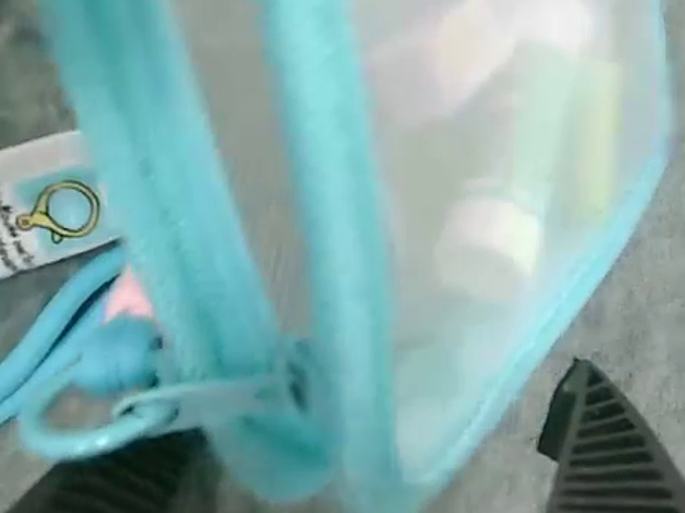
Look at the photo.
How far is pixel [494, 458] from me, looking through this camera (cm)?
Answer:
21.9 cm
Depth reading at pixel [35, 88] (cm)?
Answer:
14.5 cm
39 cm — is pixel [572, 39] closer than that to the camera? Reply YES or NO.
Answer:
YES
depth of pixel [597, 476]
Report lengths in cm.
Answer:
9.8 cm
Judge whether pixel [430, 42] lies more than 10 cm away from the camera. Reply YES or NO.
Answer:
YES
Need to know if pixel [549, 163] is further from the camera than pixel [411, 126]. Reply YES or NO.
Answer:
YES
